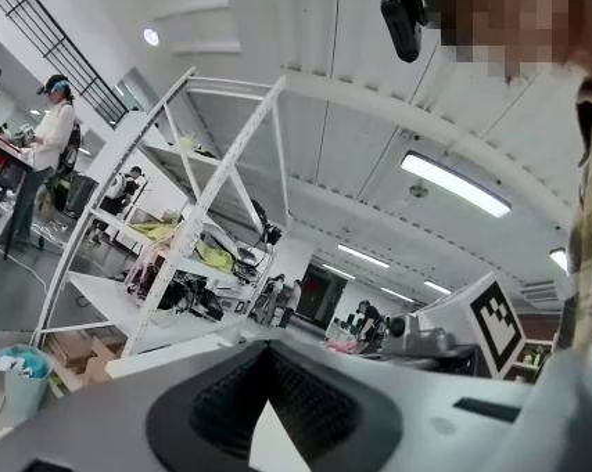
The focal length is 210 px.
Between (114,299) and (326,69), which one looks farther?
(326,69)

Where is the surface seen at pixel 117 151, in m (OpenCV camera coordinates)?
(-4.923, -2.433, 4.327)

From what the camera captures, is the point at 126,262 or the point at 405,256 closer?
the point at 126,262

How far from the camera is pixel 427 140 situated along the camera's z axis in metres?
1.838

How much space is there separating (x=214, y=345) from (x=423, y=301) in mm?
6365

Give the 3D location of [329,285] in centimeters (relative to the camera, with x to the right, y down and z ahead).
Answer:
(92.4, 136.0, 567.0)

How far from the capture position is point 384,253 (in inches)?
194.33

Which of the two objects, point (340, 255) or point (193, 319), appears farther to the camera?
point (340, 255)

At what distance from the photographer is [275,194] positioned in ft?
6.205

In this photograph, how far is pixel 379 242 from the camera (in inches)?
177.66

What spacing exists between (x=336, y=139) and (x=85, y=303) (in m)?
2.977

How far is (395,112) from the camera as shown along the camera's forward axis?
158.1 centimetres

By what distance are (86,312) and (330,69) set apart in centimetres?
280.0

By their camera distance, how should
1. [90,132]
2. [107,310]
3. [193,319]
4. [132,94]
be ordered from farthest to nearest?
[132,94], [90,132], [193,319], [107,310]

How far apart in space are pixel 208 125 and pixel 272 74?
95.2cm

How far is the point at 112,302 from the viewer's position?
73.8cm

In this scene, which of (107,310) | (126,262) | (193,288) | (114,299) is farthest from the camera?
(126,262)

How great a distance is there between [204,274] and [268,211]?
1.552m

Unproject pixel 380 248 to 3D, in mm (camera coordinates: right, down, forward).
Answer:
(1952, 285, 4752)

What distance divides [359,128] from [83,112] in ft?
22.187

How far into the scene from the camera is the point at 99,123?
396.5cm

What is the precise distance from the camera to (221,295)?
2.088 metres

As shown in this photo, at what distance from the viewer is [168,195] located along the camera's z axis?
4043 mm
